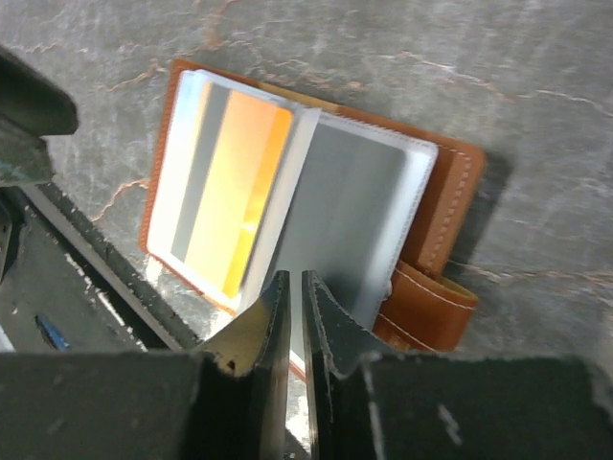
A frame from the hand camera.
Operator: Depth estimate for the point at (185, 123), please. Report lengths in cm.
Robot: Its depth is about 19.4 cm.
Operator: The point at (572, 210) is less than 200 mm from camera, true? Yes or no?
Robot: Yes
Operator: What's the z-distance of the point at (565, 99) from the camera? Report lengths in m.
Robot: 0.120 m or so.
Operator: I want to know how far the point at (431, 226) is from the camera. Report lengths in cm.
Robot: It's roughly 13.3 cm from the lens.
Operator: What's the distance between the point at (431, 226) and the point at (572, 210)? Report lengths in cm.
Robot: The distance is about 3.9 cm.
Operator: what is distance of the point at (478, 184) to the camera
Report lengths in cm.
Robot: Depth: 13.4 cm.
